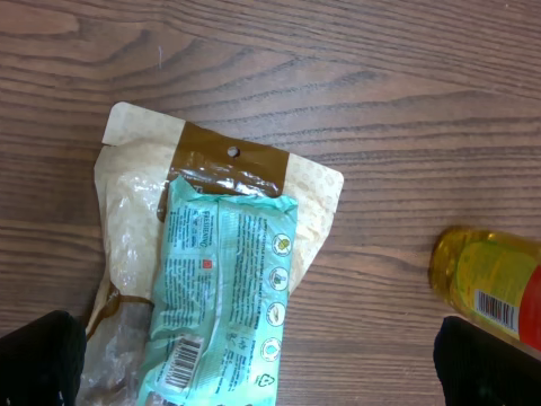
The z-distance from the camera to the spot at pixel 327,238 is 25.7 centimeters.
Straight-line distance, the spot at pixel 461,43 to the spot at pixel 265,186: 17.2 centimeters.
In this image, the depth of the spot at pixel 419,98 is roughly 25.7 centimeters.
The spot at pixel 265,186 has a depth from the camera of 22.7 centimeters.
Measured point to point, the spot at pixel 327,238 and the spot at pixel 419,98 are 11.6 centimeters apart.
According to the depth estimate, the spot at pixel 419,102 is 25.8 centimeters from the camera.
